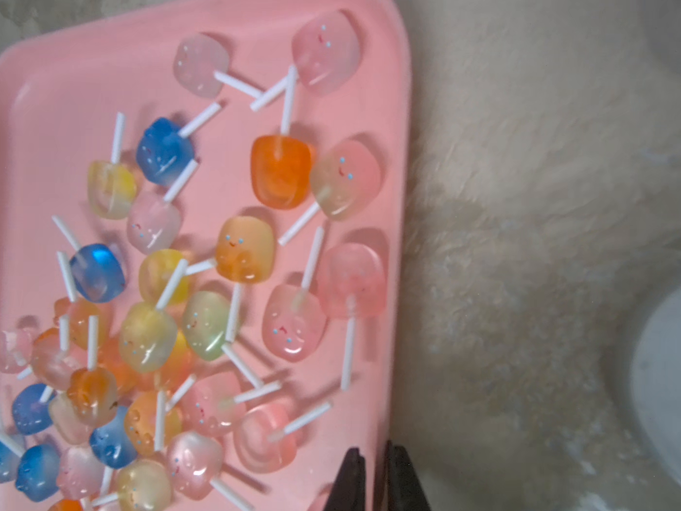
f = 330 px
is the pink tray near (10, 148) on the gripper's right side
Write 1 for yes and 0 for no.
0
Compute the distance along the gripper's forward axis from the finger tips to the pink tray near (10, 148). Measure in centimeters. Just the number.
12.0
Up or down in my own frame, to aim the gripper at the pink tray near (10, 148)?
up
